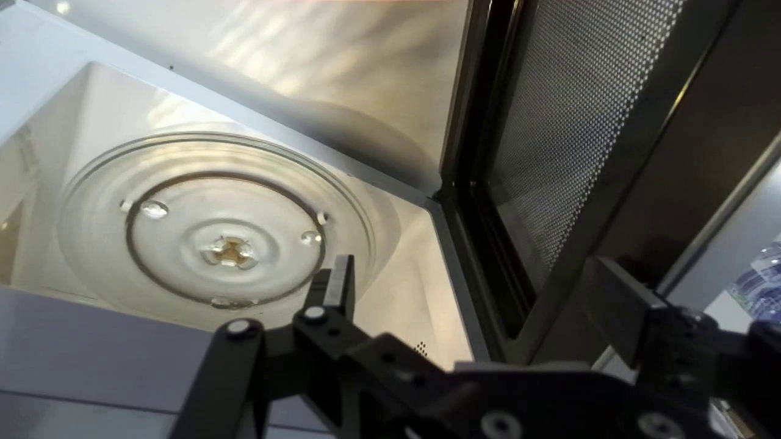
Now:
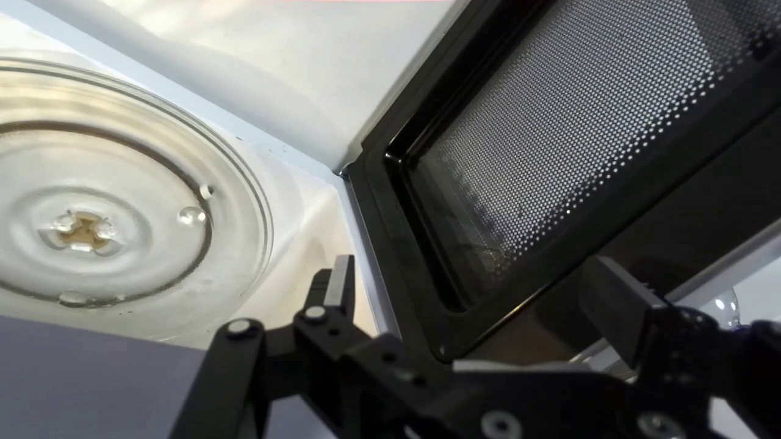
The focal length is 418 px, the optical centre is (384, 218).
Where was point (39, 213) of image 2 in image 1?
[201, 238]
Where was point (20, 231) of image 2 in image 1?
[187, 251]
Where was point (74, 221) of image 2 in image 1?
[225, 243]
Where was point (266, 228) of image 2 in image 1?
[370, 247]
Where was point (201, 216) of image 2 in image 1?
[318, 237]
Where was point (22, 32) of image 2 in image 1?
[197, 111]
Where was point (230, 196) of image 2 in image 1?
[341, 221]
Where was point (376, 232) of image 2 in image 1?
[467, 255]
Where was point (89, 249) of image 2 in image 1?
[234, 264]
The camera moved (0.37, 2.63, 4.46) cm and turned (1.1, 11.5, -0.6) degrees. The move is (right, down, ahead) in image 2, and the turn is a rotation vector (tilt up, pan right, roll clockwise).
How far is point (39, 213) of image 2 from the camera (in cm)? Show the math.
In image 1: (201, 238)
Lens distortion: small
Without the rotation = (201, 238) rotated by (-1.1, -11.5, 0.6) degrees = (89, 246)
Parallax in x = 89 - 39 = 50 px
Pixels from centre = 89 - 384 = -295 px
Depth = (focal length * move right - pixels from centre * move ahead) / parallax = (418 * 0.37 - (-295) * 4.46) / 50 = (154.66 - (-1315.7)) / 50 = 1470.36 / 50 = 29.4 cm
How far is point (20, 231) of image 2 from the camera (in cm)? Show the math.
In image 1: (187, 251)
Lens distortion: small
Without the rotation = (187, 251) rotated by (-1.1, -11.5, 0.6) degrees = (71, 261)
Parallax in x = 71 - 20 = 51 px
Pixels from centre = 71 - 384 = -313 px
Depth = (focal length * move right - pixels from centre * move ahead) / parallax = (418 * 0.37 - (-313) * 4.46) / 51 = (154.66 - (-1395.98)) / 51 = 1550.64 / 51 = 30.4 cm
